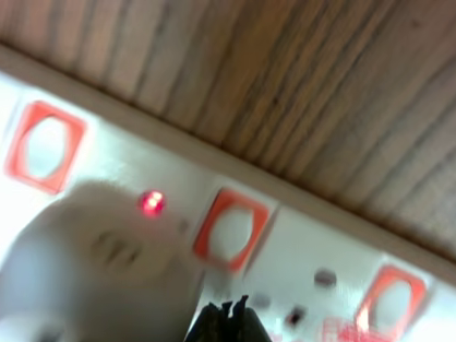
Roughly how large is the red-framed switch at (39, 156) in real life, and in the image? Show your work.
Actual size ≈ 2.2 cm
Edge pixels: (29, 183), (59, 109)
Apparent size = √((59 - 29)² + (183 - 109)²) = 80 px
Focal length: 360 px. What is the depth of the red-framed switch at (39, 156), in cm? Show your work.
Distance = focal length × actual size / apparent size = 360 × 2.2 / 80 = 9.9 cm
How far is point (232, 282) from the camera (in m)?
0.105
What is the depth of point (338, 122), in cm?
10.6
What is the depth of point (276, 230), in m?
0.100
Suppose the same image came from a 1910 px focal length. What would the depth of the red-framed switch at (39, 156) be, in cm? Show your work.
Distance = focal length × actual size / apparent size = 1910 × 2.2 / 80 = 52.5 cm
